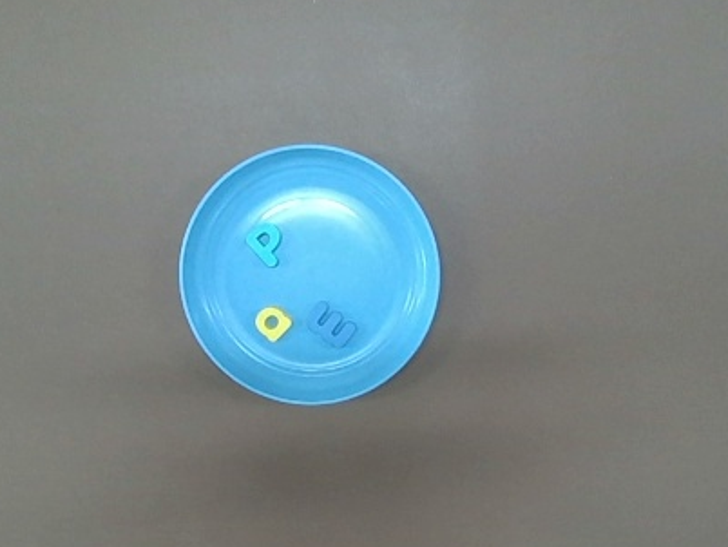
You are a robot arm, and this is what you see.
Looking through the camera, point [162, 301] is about 55.7 cm away.
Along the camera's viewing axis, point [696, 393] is 57.2 cm out.
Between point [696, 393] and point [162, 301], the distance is 43.9 cm.
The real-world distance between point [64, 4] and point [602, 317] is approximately 47.7 cm.
